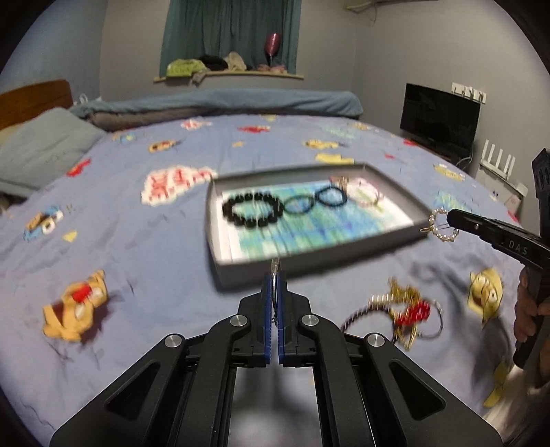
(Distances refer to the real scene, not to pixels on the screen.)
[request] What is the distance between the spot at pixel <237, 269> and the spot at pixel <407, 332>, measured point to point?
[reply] It's about 6.7 inches.
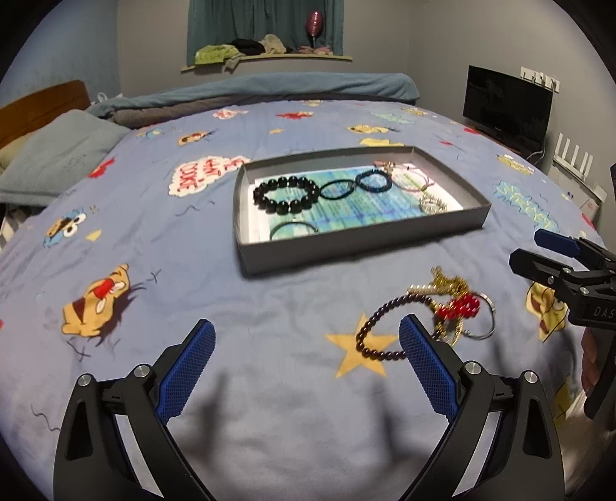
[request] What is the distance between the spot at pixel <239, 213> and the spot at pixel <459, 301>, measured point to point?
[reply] It's about 9.1 inches.
